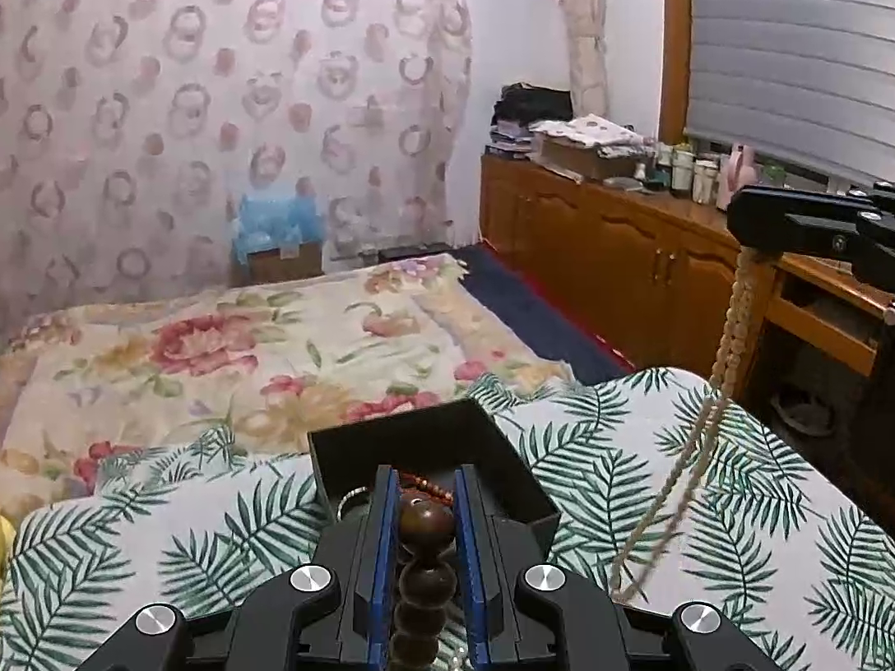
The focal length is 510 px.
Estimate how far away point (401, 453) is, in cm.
37.2
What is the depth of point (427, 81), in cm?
198.4
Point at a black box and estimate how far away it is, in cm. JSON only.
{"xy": [425, 442], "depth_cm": 37.6}
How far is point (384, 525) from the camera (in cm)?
9.7
